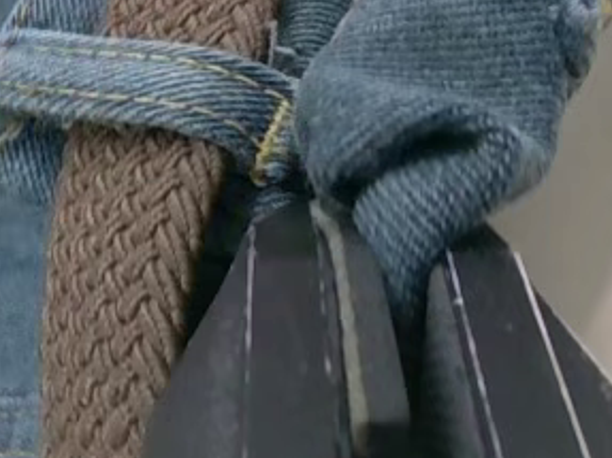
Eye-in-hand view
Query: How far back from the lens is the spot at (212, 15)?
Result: It's 10.1 centimeters away.
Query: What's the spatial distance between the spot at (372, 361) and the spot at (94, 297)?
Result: Roughly 3.6 centimeters in a straight line.
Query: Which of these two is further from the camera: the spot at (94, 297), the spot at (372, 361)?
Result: The spot at (94, 297) is more distant.
